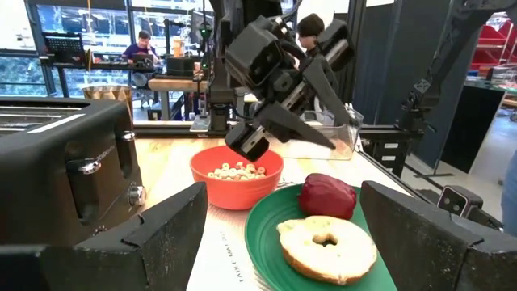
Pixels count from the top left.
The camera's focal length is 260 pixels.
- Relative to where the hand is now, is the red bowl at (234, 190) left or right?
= left
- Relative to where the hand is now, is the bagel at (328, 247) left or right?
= right
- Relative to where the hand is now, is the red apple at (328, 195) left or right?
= right
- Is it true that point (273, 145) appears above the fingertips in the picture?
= yes
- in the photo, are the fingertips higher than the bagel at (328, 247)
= yes
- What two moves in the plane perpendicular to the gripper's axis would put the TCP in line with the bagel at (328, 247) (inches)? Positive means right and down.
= 2.6, 5.9
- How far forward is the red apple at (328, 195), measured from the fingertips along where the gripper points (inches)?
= 8.5
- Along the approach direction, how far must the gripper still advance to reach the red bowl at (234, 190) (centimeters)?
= 22.4
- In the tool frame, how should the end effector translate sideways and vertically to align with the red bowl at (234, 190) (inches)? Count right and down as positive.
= -1.9, 4.8
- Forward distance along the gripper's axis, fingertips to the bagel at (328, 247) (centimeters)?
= 14.0
